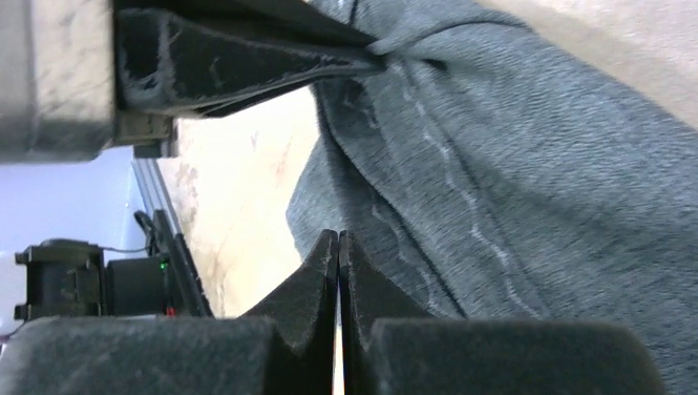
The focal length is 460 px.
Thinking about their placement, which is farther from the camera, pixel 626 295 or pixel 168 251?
pixel 168 251

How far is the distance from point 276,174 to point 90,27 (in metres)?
0.210

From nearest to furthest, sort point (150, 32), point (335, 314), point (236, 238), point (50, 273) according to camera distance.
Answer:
point (335, 314) → point (150, 32) → point (236, 238) → point (50, 273)

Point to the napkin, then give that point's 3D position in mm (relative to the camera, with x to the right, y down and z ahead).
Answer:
(562, 205), at (61, 2, 130)

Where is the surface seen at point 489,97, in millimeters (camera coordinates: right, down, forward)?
(46, -33, 148)

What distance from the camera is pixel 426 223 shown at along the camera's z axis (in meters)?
0.170

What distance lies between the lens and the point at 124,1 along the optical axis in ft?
0.377

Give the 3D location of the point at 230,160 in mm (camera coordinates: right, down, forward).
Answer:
(-98, -31, 374)

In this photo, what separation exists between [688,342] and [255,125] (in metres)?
0.283

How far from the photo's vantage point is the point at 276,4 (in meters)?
0.146

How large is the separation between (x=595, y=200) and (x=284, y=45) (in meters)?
0.106

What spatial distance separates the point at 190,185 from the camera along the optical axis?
47.1 centimetres

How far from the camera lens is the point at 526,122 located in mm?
136

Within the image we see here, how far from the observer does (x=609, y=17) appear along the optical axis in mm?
130

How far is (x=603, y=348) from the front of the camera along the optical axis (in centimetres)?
3.3

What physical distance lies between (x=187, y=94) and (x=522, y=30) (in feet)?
0.329

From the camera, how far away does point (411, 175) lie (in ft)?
0.578

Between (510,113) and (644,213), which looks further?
(510,113)
